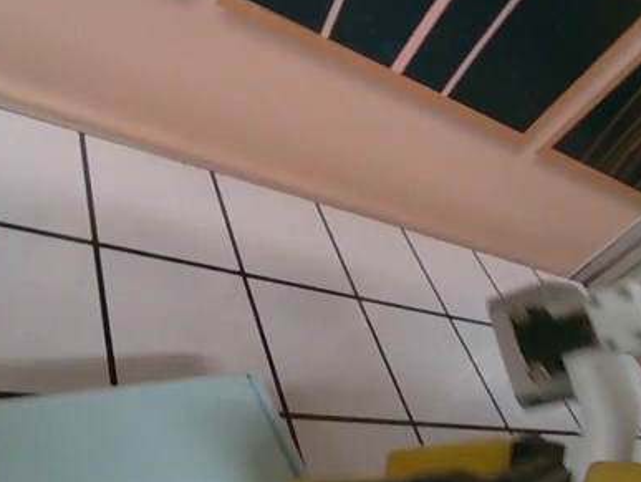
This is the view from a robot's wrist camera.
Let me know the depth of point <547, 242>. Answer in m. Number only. 0.753
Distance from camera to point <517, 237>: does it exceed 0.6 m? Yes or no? Yes
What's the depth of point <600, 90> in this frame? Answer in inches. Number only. 23.7
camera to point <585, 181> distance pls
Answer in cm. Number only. 69.4
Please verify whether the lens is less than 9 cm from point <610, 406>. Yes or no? No
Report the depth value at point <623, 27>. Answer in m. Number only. 0.553
